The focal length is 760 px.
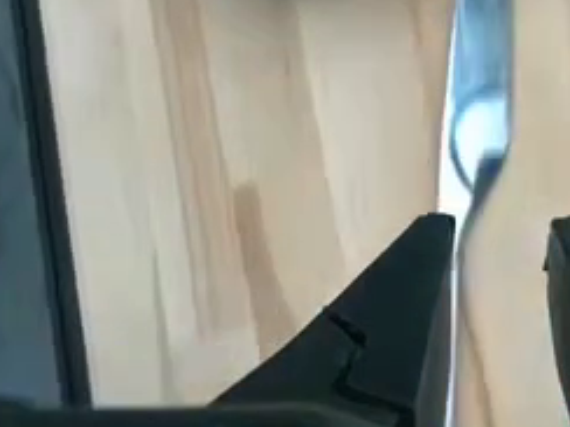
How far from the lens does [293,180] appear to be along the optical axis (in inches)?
10.03

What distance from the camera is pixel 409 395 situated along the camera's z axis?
0.065 metres

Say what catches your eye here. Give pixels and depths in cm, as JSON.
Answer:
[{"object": "knife", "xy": [475, 108], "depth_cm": 20.5}]

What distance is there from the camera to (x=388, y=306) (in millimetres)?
78

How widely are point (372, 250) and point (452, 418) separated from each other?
54 millimetres

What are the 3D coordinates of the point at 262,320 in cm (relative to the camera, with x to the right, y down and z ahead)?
(-0.6, 3.5, 26.8)

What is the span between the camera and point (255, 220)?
26.7 cm

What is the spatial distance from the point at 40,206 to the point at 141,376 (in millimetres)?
89

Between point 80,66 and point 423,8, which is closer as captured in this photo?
point 423,8

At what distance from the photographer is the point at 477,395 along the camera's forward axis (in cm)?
21.3

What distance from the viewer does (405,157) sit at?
0.735ft

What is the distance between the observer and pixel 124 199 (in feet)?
1.033

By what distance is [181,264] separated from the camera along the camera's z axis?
294mm

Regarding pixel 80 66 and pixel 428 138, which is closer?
pixel 428 138

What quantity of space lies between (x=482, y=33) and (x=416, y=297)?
5.58 inches

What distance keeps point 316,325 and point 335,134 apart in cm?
17.0

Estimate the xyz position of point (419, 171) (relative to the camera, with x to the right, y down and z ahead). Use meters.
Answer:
(0.039, -0.012, 0.221)

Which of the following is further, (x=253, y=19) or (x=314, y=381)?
(x=253, y=19)
